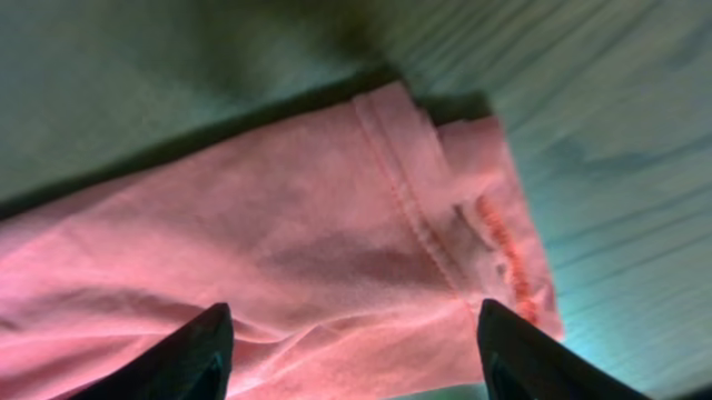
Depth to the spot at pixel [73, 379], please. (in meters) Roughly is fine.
Approximately 0.19 meters
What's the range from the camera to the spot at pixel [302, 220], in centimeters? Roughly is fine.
Approximately 15 centimeters
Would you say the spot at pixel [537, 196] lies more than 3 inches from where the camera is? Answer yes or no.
Yes
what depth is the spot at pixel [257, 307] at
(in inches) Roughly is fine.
Approximately 7 inches
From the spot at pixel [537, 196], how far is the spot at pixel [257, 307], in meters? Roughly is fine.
Approximately 0.13 meters
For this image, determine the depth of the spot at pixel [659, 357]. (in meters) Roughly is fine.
Approximately 0.20 meters
